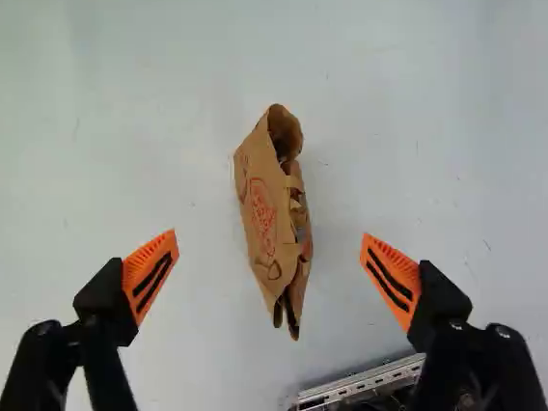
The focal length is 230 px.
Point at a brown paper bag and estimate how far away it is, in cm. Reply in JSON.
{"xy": [266, 170], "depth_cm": 44.4}
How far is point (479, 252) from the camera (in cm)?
64.2
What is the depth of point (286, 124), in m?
0.42
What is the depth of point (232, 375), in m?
0.73
